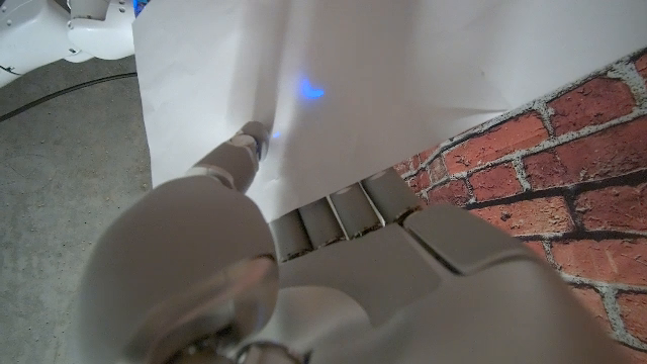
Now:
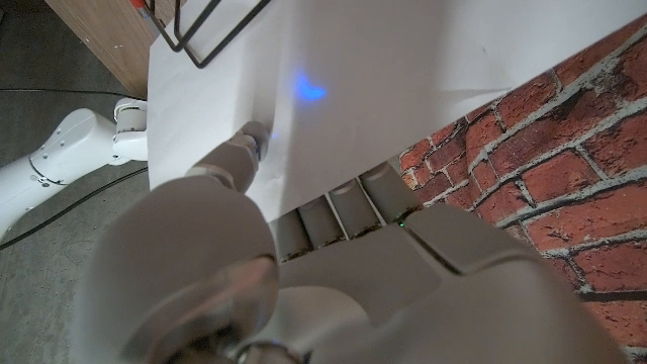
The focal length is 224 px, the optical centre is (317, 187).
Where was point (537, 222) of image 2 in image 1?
[451, 152]
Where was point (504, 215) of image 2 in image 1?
[433, 149]
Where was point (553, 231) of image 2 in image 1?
[460, 158]
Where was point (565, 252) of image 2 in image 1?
[465, 174]
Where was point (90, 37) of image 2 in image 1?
out of view
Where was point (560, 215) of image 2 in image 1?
[466, 146]
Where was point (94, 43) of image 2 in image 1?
out of view
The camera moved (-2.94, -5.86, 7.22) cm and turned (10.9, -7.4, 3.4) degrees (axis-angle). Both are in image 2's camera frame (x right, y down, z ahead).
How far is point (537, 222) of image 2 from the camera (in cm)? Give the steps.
Match in image 1: (451, 152)
Lens distortion: small
Without the rotation = (451, 152) rotated by (-10.9, 7.4, -3.4) degrees = (490, 184)
Parallax in x = 490 - 537 = -47 px
Pixels from centre = 490 - 317 = 173 px
Depth = (focal length * move right - pixels from centre * move ahead) / parallax = (224 * (-2.94) - 173 * 7.22) / (-47) = (-658.56 - 1249.06) / (-47) = -1907.62 / (-47) = 40.6 cm
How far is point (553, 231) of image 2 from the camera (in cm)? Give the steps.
Match in image 1: (460, 158)
Lens distortion: small
Without the rotation = (460, 158) rotated by (-10.9, 7.4, -3.4) degrees = (502, 190)
Parallax in x = 502 - 553 = -51 px
Pixels from centre = 502 - 317 = 185 px
Depth = (focal length * move right - pixels from centre * move ahead) / parallax = (224 * (-2.94) - 185 * 7.22) / (-51) = (-658.56 - 1335.7) / (-51) = -1994.26 / (-51) = 39.1 cm
